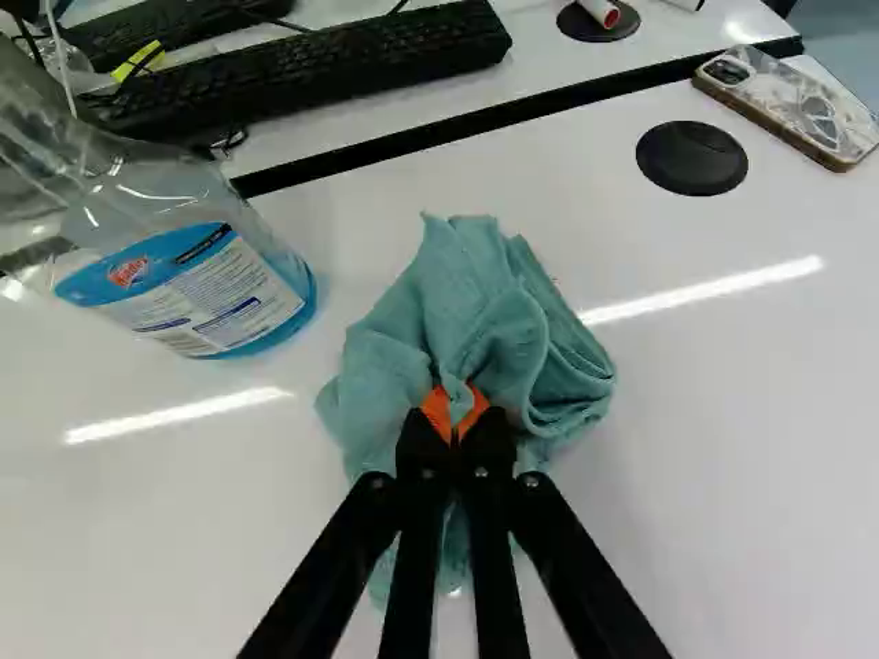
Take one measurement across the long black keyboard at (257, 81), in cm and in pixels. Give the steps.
Actual size ~ 43.6 cm
Edge pixels: (106, 117), (503, 24)
Apparent size = sqrt((503 - 106)**2 + (117 - 24)**2) = 408 px
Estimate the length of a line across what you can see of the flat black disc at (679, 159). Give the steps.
Actual size ~ 9.1 cm
Edge pixels: (636, 159), (747, 159)
Apparent size = 747 - 636 = 111 px
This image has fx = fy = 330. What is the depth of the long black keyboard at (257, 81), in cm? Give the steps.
Depth = focal length * actual size / apparent size = 330 * 43.6 / 408 = 35.3 cm
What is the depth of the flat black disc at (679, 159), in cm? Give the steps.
Depth = focal length * actual size / apparent size = 330 * 9.1 / 111 = 27.1 cm
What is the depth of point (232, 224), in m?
0.177
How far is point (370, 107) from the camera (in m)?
0.347
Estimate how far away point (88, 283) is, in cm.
15.7
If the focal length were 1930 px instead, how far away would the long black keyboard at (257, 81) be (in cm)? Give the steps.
Depth = focal length * actual size / apparent size = 1930 * 43.6 / 408 = 206.2 cm
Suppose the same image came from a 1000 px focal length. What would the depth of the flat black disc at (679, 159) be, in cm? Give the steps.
Depth = focal length * actual size / apparent size = 1000 * 9.1 / 111 = 82.0 cm
